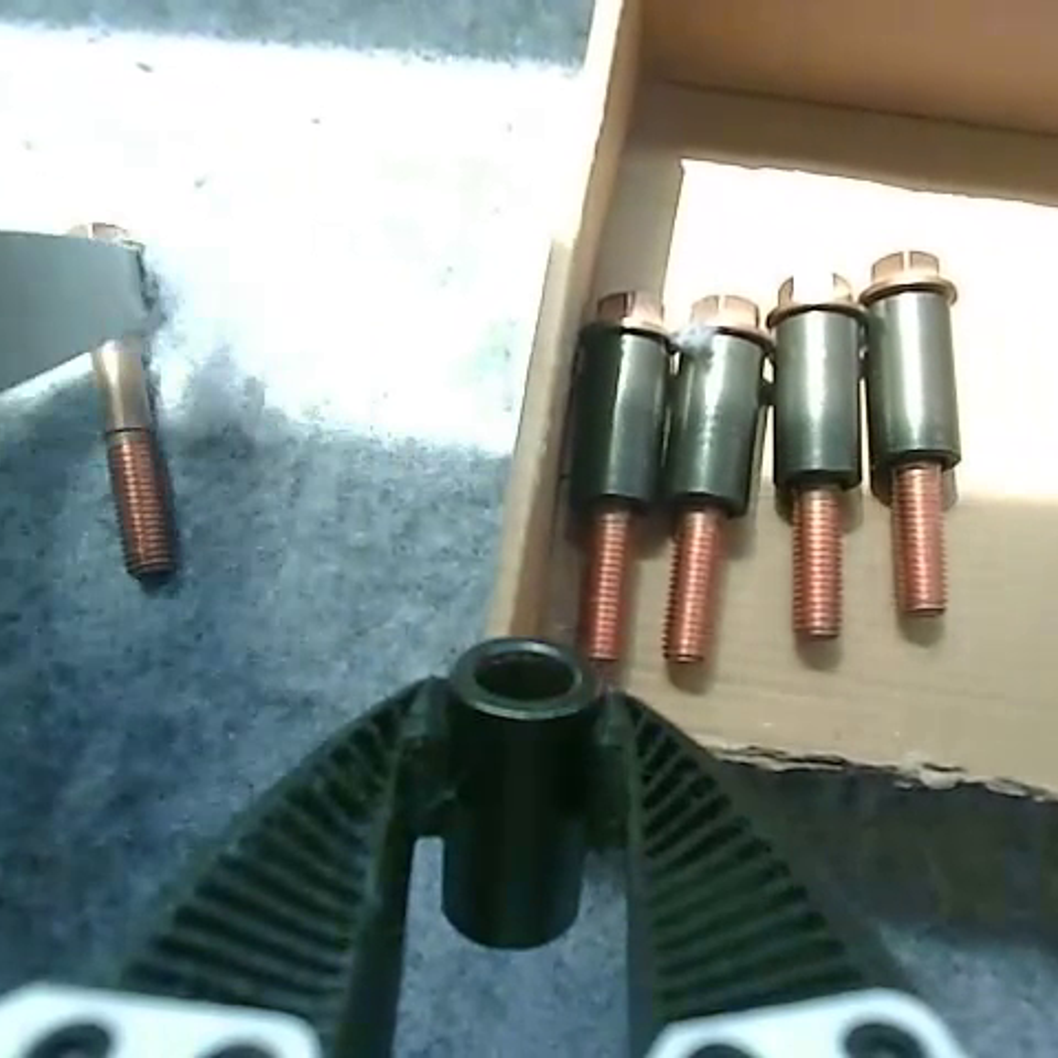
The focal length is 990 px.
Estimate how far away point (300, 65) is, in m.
0.23
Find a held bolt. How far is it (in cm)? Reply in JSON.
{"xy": [124, 422], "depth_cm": 20.1}
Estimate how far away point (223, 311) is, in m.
0.22
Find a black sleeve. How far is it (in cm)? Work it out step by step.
Position in the image: (508, 805)
Endpoints: (513, 949), (530, 637)
Apparent size = √((530 − 513)² + (949 − 637)²) = 312 px
Actual size ≈ 4.0 cm
Depth = focal length × actual size / apparent size = 990 × 4.0 / 312 = 12.7 cm
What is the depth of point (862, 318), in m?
0.20
